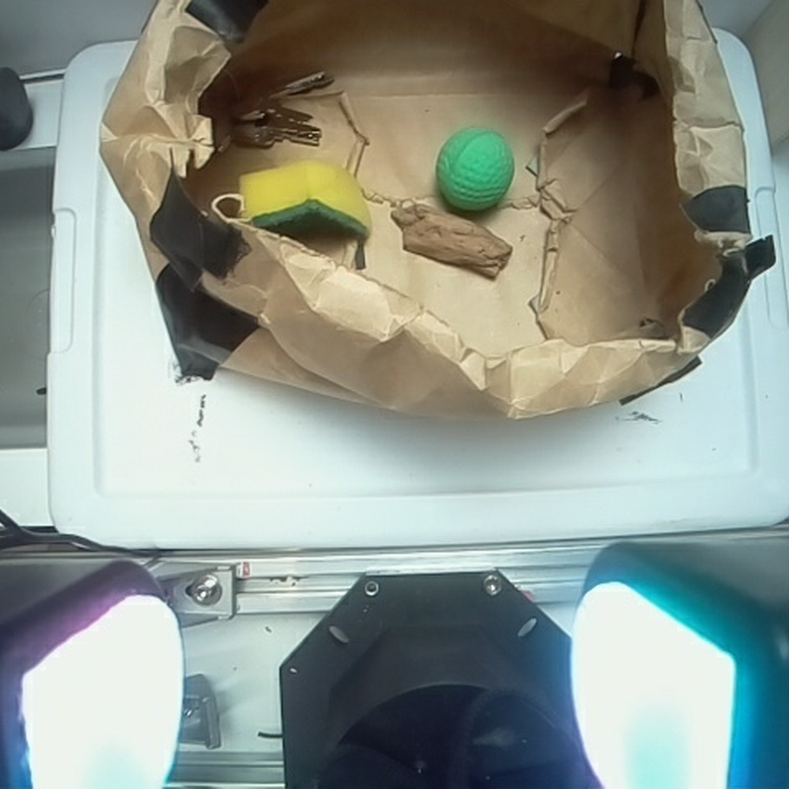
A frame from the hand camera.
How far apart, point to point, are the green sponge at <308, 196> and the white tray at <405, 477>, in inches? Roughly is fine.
6 inches
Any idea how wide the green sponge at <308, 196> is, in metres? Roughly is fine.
0.04 metres
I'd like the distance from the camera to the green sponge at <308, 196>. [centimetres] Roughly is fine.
26 centimetres
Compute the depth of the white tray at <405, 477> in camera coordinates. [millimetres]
290 millimetres
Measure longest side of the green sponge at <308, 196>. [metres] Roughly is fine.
0.07 metres
